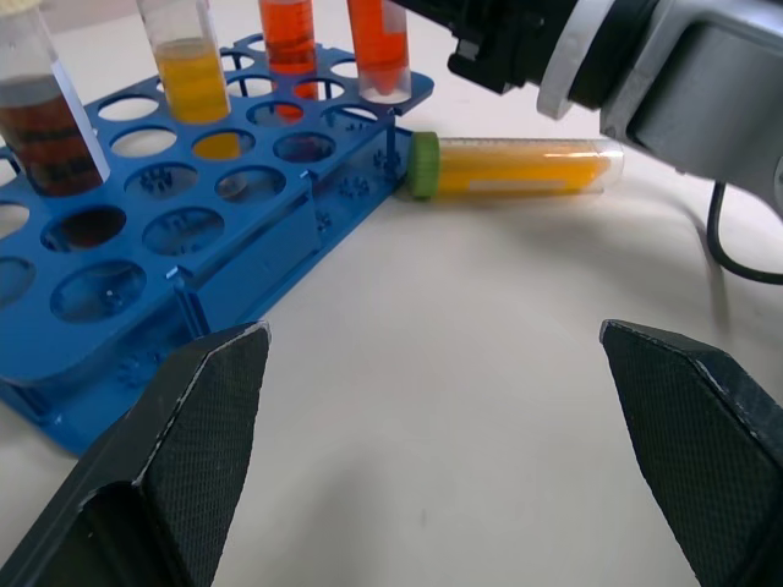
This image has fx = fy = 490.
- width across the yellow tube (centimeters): 3.0
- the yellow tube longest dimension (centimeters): 11.8
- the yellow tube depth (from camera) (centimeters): 25.4
